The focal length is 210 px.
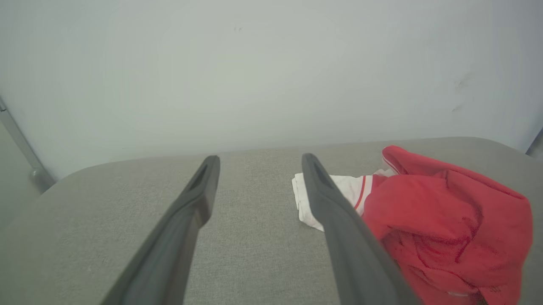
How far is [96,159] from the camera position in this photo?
0.63 m

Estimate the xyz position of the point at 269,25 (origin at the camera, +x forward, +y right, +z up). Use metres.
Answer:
(0.511, -0.003, 0.300)

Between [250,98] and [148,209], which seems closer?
[148,209]

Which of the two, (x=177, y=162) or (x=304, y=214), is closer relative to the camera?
(x=304, y=214)

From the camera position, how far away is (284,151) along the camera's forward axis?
1.542 feet

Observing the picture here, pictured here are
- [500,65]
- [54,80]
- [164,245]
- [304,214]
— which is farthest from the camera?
[500,65]

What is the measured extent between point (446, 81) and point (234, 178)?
730 millimetres

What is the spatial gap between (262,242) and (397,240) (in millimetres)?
152

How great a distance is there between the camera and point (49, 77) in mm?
502

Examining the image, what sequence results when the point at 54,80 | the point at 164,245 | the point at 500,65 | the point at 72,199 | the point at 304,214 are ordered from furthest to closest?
the point at 500,65
the point at 54,80
the point at 72,199
the point at 304,214
the point at 164,245

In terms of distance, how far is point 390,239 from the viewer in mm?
219

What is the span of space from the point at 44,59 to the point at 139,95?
0.23 metres

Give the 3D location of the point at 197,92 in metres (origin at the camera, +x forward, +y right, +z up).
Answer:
(0.569, -0.199, 0.147)

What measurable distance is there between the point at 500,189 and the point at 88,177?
62.8cm

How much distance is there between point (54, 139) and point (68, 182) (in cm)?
32.1

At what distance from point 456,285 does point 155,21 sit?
2.222 ft

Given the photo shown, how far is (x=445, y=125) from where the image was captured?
0.72m

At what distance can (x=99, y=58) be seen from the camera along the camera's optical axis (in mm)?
498

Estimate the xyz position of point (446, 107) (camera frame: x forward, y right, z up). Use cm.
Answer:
(68.8, 60.1, 13.2)

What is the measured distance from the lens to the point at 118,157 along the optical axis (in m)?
0.64

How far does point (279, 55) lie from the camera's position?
0.55m

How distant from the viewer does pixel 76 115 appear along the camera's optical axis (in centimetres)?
55.9

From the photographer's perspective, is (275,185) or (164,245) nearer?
(164,245)
